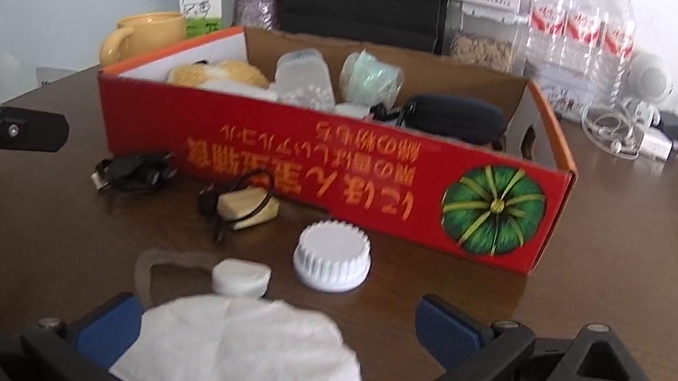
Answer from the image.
To reach the box at (412, 186), the plastic container at (302, 73) would have to move horizontally in the image, toward the right.
toward the white bottle cap at (333, 250), the camera-relative depth direction for the plastic container at (302, 73): closer
Looking at the image, the plastic container at (302, 73) is positioned relative to the white bottle cap at (333, 250) in this vertical direction: up.
In this shot, the vertical image direction of the box at (412, 186) with respect to the white bottle cap at (333, 250) is up.
